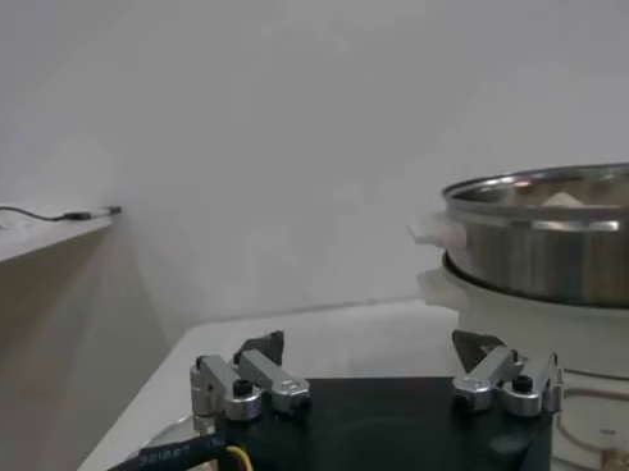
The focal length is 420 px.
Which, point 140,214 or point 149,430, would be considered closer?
point 149,430

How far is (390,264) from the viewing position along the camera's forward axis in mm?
735

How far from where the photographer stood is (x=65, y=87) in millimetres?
689

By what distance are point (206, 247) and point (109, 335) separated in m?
0.24

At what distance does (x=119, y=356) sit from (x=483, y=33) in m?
0.83

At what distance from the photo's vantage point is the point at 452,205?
37.3cm

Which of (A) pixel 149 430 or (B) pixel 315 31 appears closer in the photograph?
(A) pixel 149 430

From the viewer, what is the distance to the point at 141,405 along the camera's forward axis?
0.53 metres

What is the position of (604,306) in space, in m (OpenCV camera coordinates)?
(0.199, 0.049, 0.272)

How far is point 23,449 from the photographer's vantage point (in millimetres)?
829

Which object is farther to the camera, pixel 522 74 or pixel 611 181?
pixel 522 74

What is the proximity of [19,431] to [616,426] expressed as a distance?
0.96 m

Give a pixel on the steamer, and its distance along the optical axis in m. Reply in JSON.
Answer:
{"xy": [601, 307], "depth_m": 0.271}

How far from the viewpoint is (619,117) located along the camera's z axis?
661 millimetres

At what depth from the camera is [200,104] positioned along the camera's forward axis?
2.251 ft

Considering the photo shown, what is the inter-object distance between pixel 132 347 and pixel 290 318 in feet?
0.97

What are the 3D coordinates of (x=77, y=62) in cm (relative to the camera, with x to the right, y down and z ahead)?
(-36.6, -26.9, 68.0)

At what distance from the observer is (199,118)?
2.267ft
